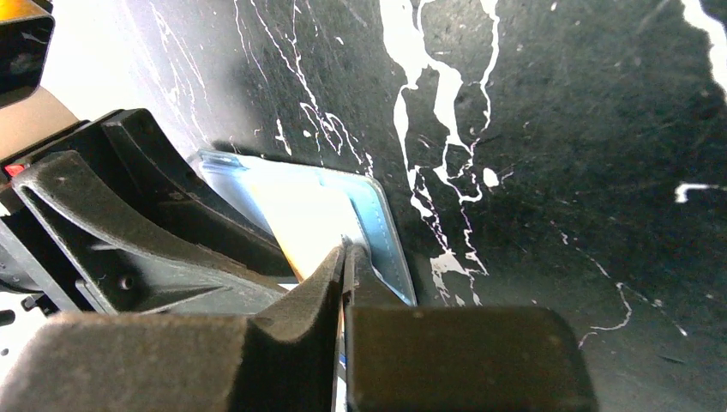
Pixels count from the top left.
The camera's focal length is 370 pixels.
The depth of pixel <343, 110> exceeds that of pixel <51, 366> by 80 mm.
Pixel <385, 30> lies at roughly 83 mm from the camera.
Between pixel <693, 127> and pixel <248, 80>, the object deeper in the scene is pixel <248, 80>.
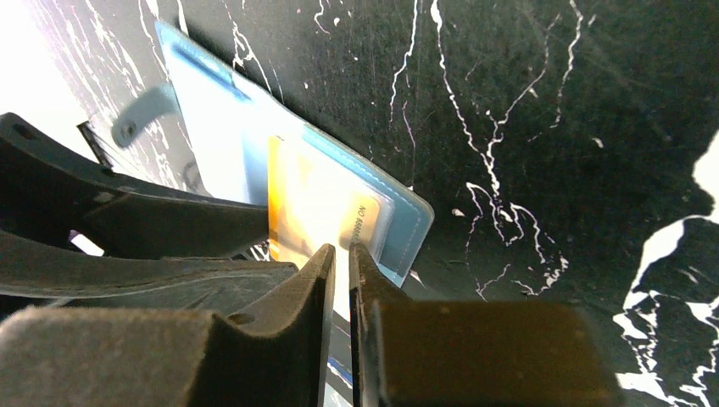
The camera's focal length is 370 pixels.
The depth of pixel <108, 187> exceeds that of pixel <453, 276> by 24 mm.
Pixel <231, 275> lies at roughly 146 mm from the camera.
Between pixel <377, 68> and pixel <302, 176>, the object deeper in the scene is pixel <302, 176>.
